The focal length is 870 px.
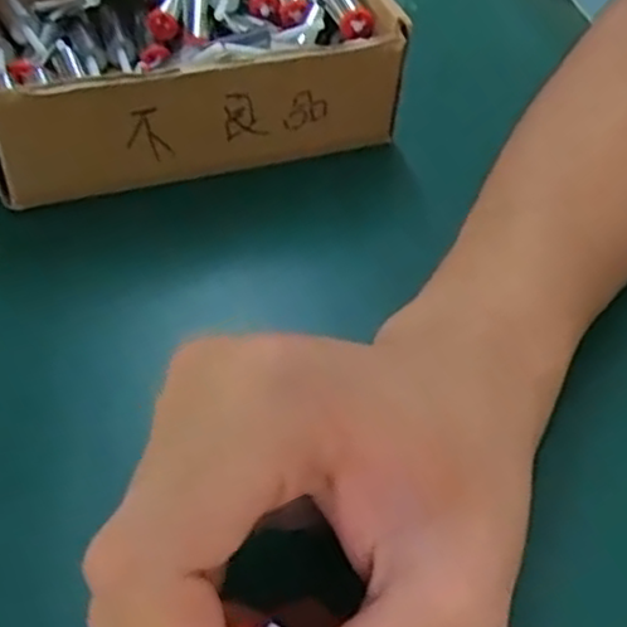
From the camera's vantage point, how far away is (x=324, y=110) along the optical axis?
341mm

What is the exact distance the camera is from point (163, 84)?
30.5 centimetres

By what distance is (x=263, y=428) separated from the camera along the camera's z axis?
160 mm

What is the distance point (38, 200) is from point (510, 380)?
0.643 feet

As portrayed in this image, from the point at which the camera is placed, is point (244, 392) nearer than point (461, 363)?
Yes

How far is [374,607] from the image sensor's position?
0.176m

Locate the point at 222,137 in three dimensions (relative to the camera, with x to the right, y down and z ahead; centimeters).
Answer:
(-3.5, -6.8, 33.5)

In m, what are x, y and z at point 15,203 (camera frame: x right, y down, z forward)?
(-0.110, -0.041, 0.326)

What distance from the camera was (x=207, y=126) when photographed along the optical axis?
1.077ft

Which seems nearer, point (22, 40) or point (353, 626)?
point (353, 626)

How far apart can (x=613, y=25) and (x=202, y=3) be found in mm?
176

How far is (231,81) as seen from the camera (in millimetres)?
314

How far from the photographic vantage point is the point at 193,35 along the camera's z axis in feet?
1.256

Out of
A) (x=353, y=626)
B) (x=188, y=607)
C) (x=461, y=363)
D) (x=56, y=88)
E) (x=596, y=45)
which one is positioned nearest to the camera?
(x=188, y=607)

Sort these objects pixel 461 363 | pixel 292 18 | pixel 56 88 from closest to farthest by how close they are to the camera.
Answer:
pixel 461 363 < pixel 56 88 < pixel 292 18

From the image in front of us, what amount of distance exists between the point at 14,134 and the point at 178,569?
20.0cm

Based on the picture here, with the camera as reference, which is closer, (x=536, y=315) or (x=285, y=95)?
(x=536, y=315)

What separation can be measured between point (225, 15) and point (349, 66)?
7.6cm

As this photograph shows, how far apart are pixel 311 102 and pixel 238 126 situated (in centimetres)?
3.0

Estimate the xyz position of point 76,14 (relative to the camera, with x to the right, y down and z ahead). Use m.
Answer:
(-0.108, -0.137, 0.397)

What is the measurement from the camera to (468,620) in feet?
0.564

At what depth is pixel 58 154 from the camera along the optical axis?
0.316 metres

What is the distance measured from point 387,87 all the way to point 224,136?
6.8 centimetres
